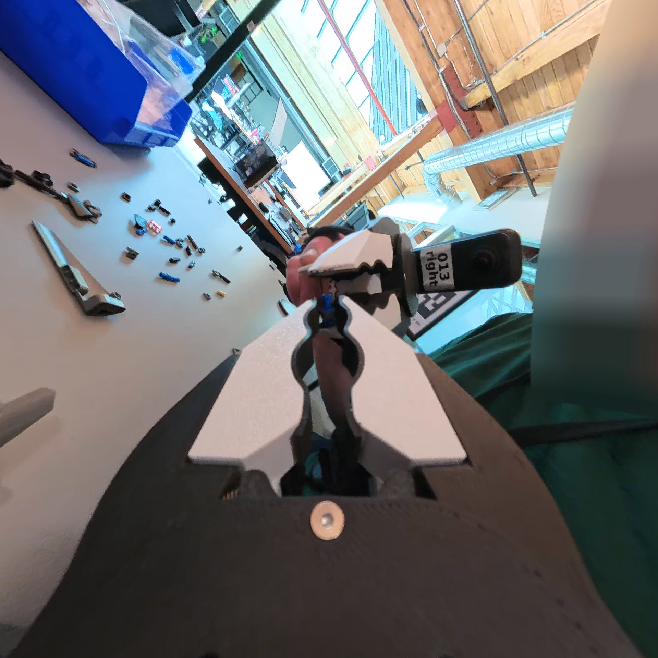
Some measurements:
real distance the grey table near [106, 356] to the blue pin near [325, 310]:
0.16m
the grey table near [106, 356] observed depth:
0.18m
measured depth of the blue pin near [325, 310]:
0.14m
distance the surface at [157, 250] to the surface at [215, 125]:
6.16m
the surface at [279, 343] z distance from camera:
0.10m
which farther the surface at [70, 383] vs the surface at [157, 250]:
the surface at [157, 250]
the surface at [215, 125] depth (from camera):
4.98m
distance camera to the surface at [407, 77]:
4.07m
